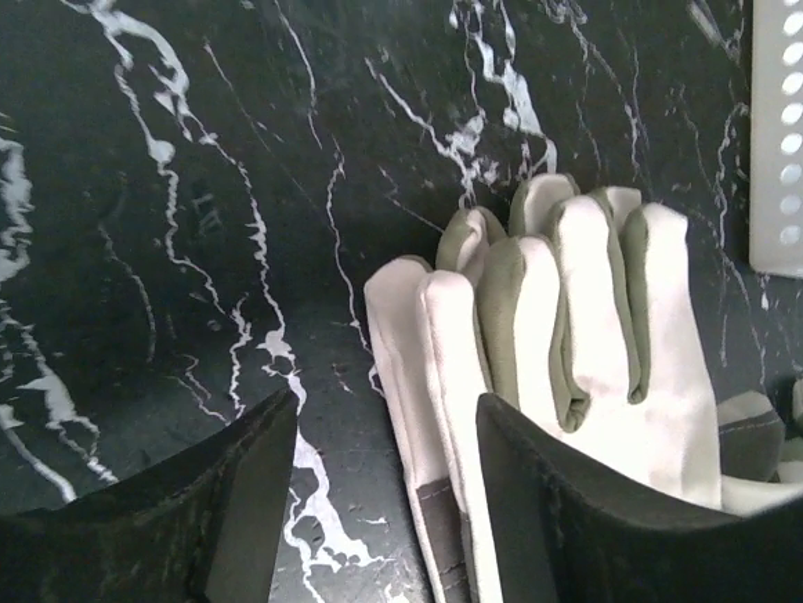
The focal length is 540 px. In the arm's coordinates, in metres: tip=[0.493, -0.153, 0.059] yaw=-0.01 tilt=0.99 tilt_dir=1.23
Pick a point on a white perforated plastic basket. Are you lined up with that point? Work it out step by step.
White perforated plastic basket: at (796, 33)
Where the gripper would land if lowered straight down: (332, 395)
Offset right in the image ≈ 0.229 m
Offset up in the image ≈ 0.175 m
Image right, in the arm's axes = (cos(yaw), sin(yaw)) = (cos(-0.01), sin(-0.01)) = (1.000, -0.010)
Image up, in the arm's axes = (-sin(yaw), cos(yaw)) = (0.010, 1.000)
Move = offset right * image right + offset up * image up = 0.229 * (1.000, -0.010) + 0.175 * (0.010, 1.000) = (0.231, 0.173) m
Target = tip + move = (0.493, -0.153) + (0.231, 0.173) = (0.724, 0.020) m
Distance to move = sqrt(0.231^2 + 0.173^2) = 0.289 m
Lined up (within 0.02 m)? 0.289 >= 0.02, so no
